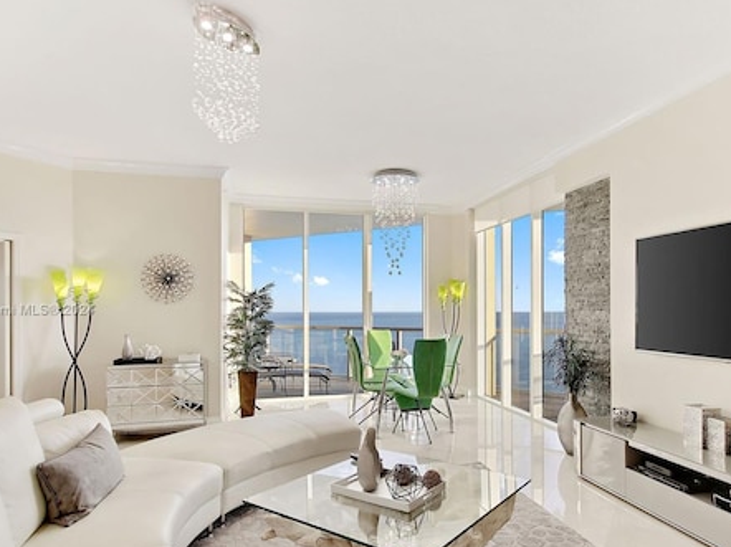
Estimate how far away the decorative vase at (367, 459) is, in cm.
265.2
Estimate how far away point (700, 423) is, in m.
3.26
